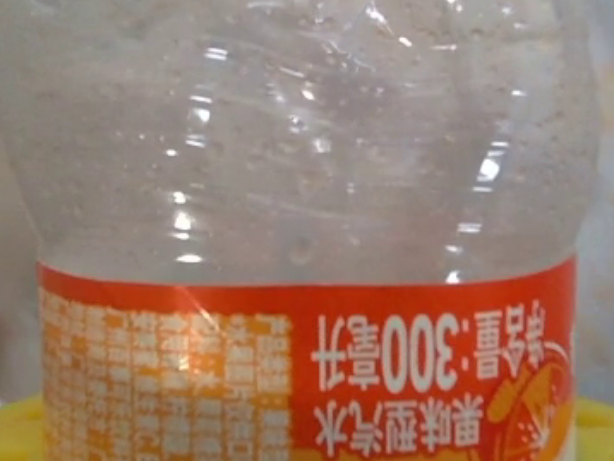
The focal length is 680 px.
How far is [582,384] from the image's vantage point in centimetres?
54.3

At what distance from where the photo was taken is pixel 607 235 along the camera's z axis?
47.9 cm

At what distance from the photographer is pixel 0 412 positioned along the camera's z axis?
0.083 metres

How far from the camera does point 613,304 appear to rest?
50.2cm

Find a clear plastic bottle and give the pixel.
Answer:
(285,129)

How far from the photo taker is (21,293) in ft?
1.281
